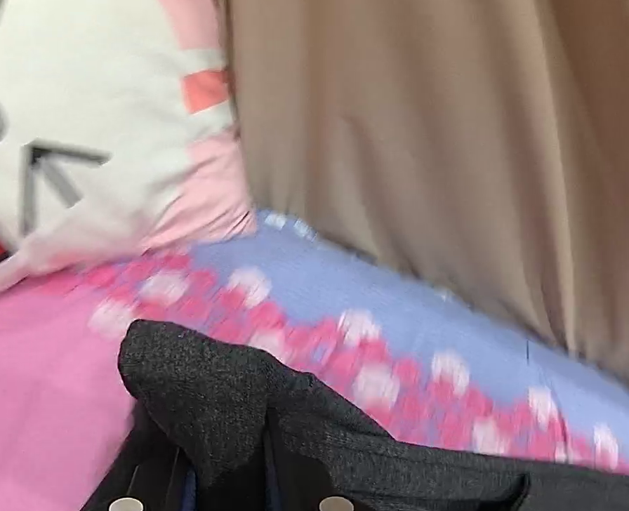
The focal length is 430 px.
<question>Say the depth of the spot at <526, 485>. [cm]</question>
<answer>19.4 cm.</answer>
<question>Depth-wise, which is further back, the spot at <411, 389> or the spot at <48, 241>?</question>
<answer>The spot at <411, 389>.</answer>
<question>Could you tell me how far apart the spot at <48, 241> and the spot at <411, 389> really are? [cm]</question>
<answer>31.2 cm.</answer>
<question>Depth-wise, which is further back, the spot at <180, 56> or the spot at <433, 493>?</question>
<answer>The spot at <180, 56>.</answer>
